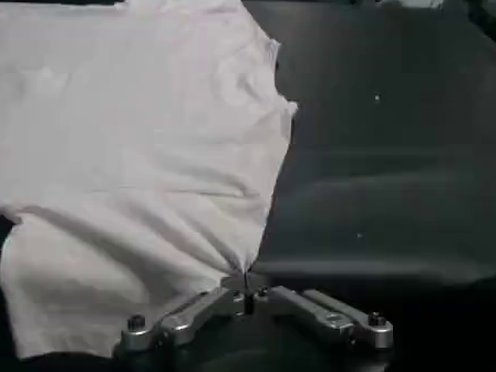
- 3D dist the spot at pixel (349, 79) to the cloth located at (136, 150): 11.5 inches
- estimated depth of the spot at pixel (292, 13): 24.9 inches
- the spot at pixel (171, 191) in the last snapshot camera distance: 11.5 inches
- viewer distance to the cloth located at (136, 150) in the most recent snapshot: 12.9 inches
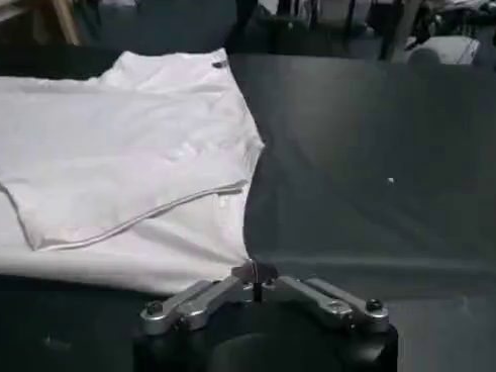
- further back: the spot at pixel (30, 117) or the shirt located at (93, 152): the spot at pixel (30, 117)
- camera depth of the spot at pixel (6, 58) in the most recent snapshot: 22.5 inches
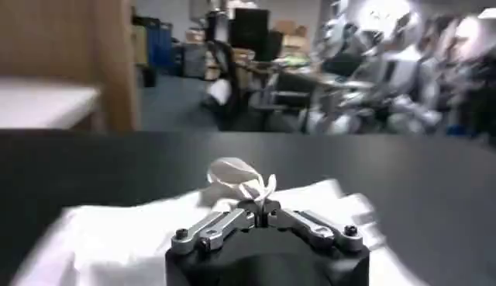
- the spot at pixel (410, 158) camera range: 21.6 inches
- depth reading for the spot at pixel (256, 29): 89.2 inches
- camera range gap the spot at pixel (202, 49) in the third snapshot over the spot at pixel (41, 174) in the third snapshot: 212.9 inches
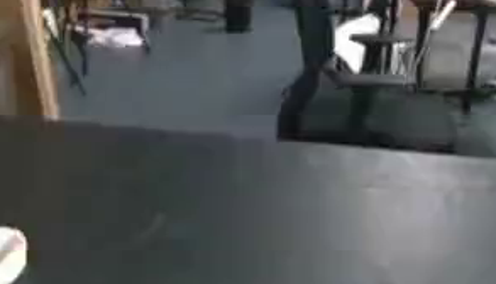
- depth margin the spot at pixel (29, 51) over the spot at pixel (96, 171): 23.9 inches
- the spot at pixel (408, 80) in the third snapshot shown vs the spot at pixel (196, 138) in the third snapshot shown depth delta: 45.7 inches
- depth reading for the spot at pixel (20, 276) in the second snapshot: 9.1 inches
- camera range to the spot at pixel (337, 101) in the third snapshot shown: 71.7 inches
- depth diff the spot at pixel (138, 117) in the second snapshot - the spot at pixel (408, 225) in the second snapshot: 4.0 inches
